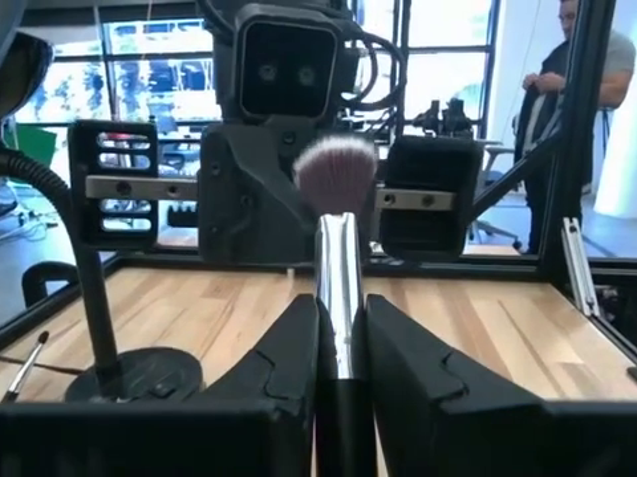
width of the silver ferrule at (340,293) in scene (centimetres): 1
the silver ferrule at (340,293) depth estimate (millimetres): 103
